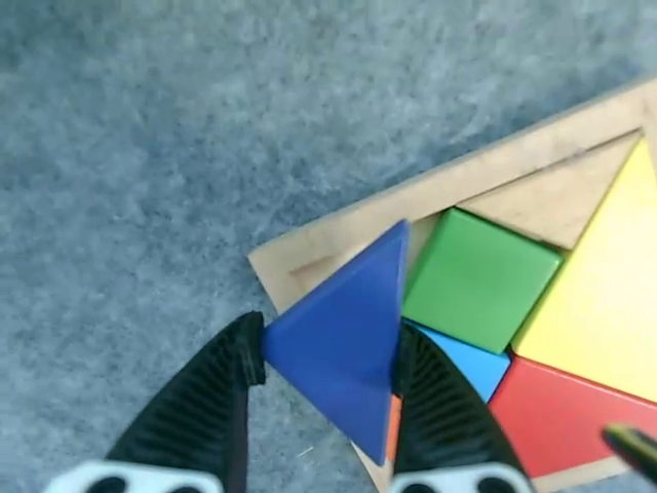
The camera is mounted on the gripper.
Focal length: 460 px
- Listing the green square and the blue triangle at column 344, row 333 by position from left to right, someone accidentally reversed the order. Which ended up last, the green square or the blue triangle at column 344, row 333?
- the blue triangle
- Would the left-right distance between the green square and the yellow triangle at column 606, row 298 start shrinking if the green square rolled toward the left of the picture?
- no
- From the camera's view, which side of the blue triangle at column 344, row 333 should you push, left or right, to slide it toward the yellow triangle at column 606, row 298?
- left
